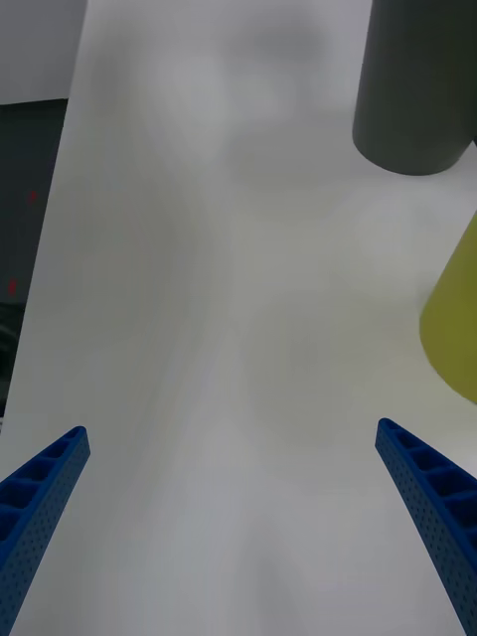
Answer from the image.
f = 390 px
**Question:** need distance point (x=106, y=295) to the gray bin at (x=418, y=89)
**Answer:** 42.1 centimetres

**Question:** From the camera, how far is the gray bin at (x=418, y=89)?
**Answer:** 43.5 centimetres

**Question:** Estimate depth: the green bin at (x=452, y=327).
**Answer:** 35.2 centimetres

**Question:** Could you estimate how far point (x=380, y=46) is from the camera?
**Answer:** 44.1 centimetres

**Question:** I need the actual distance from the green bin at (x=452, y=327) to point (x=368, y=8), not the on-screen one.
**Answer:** 78.1 centimetres

